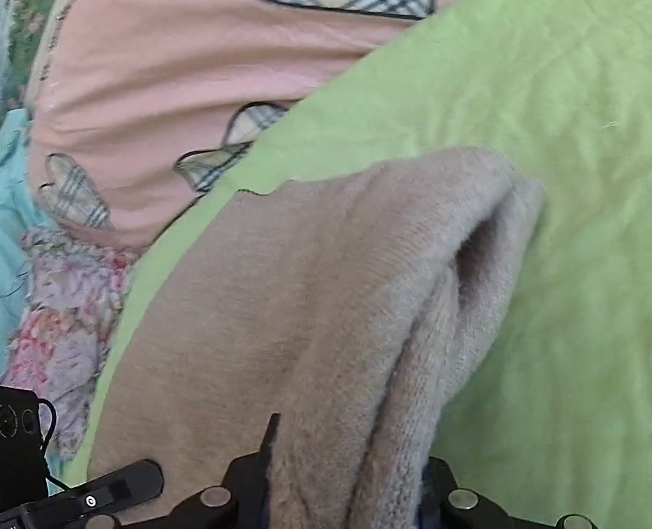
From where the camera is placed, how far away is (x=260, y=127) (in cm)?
45.2

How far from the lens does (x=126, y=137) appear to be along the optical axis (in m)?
0.477

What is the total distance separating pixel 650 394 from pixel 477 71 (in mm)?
248

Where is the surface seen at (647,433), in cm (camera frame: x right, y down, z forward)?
(10.3, 4.9, 8.3)

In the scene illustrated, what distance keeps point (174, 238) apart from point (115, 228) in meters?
0.174

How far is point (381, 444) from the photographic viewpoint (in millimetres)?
76

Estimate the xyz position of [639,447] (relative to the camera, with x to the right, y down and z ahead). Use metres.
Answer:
(0.100, 0.053, 0.083)

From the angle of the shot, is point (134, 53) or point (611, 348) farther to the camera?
point (134, 53)

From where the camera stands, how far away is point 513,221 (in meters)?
0.140

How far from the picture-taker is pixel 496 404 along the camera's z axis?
14.0 centimetres

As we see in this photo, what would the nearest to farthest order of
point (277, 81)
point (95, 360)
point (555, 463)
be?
point (555, 463) < point (277, 81) < point (95, 360)

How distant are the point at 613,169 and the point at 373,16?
28.4 cm

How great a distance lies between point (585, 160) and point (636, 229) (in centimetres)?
5.2

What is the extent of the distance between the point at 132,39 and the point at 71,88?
142mm

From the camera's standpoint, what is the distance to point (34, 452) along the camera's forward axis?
0.644 feet

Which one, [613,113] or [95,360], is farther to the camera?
[95,360]

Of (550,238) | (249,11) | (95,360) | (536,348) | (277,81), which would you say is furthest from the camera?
(95,360)

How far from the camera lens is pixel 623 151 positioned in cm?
14.1

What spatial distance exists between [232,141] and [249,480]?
458mm

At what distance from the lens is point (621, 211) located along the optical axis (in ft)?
0.433

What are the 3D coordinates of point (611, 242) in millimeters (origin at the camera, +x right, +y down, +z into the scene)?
(118, -14, 131)

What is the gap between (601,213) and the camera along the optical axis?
0.459 ft
